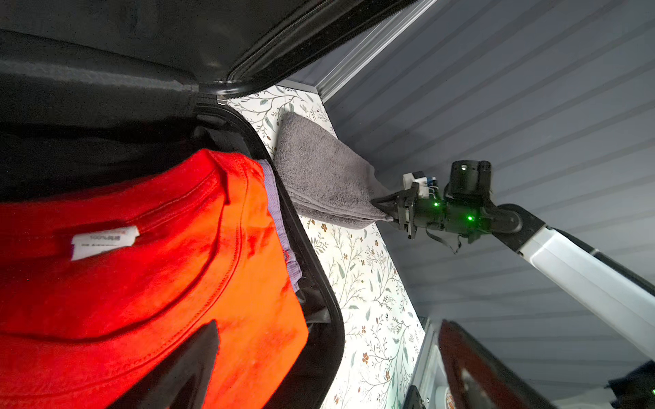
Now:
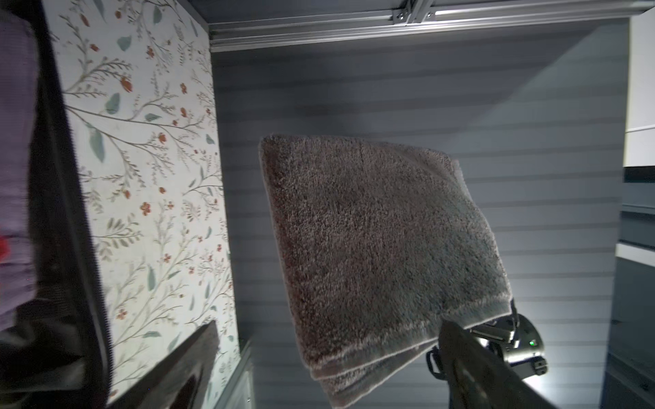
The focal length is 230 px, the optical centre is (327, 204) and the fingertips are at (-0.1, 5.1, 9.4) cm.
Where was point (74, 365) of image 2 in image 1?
[324, 310]
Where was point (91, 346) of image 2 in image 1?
[328, 300]
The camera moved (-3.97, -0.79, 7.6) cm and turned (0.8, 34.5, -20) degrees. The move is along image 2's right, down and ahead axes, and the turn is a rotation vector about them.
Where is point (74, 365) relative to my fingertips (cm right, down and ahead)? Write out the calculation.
In image 1: (324, 310)
Lens distortion: small
Without the rotation = (324, 310) rotated by (-0.8, -34.5, 20) degrees = (113, 307)
Shift in y = 307 - 365 = -58 px
Pixels from centre = 307 - 204 = 103 px
Depth = (focal length * move down - pixels from centre * move ahead) / shift = (230 * (-0.79) - 103 * 7.6) / (-58) = (-181.7 - 782.8) / (-58) = -964.5 / (-58) = 16.6 cm
Right of the camera ~ -18.4 cm
Down from the camera ~ 10.9 cm
From the fingertips = (right, down, depth) - fingertips = (-18.4, 10.9, 16.6) - (-0.1, 5.1, 9.4) = (-18.3, 5.8, 7.2) cm
Between the fingers? no
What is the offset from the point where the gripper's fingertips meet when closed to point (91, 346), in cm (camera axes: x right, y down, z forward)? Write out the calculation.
In image 1: (328, 300)
Lens distortion: small
Without the rotation = (328, 300) rotated by (-0.8, -34.5, 20) degrees = (125, 294)
Shift in y = 294 - 346 = -52 px
Pixels from centre = 294 - 204 = 90 px
Depth = (focal length * move down - pixels from centre * move ahead) / shift = (230 * (-0.79) - 90 * 7.6) / (-52) = (-181.7 - 684) / (-52) = -865.7 / (-52) = 16.6 cm
Right of the camera ~ -17.2 cm
Down from the camera ~ 9.6 cm
From the fingertips = (right, down, depth) - fingertips = (-17.2, 9.6, 16.6) - (-0.1, 5.1, 9.4) = (-17.1, 4.5, 7.2) cm
Between the fingers? no
